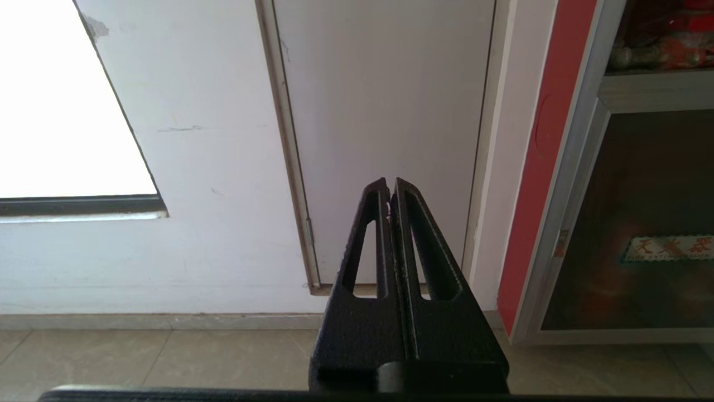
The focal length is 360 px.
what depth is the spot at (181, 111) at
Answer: About 0.964 metres
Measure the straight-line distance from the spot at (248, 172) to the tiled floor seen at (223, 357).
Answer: About 0.770 metres
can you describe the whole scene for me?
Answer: a black gripper with its fingers together points into a room with white walls and a tiled floor. behind it is a closed pale door with a bright window to the left. on the right there's a red strip beside a metal-framed cabinet with a dark panel, and some red items sit on the shelf above the panel.
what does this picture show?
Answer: a black two-fingered gripper is held out in front of a white wall with a closed, pale door in it.
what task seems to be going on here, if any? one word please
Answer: none
